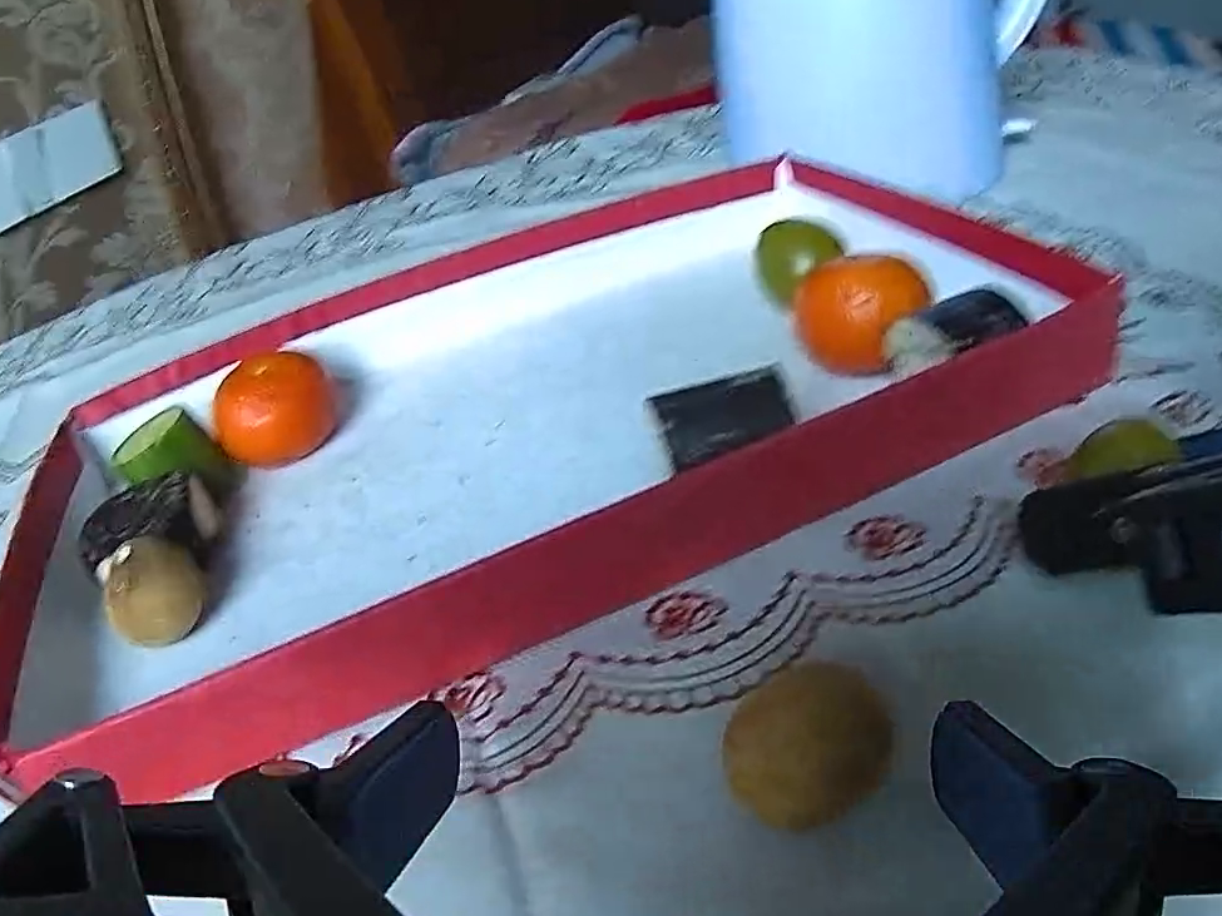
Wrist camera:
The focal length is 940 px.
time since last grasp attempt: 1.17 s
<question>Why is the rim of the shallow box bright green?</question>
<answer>It isn't green; it's red.</answer>
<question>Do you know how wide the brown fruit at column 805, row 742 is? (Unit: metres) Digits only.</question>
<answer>0.031</answer>
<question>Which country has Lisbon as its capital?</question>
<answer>Portugal</answer>
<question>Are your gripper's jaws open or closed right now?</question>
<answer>They're open.</answer>
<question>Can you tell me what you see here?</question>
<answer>A shallow cardboard box holding fruit and vegetable pieces sits on an embroidered tablecloth, with a pale mug behind it and gripper jaws in front around a round brownish item.</answer>
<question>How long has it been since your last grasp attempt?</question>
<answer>It has been 1.17 s since my last grasp attempt.</answer>
